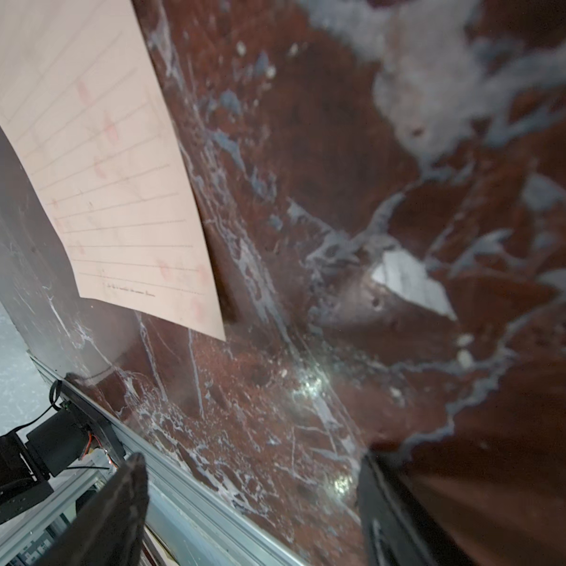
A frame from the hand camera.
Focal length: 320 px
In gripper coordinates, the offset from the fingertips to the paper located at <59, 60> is 68 mm left, 104 mm up and 68 mm forward.
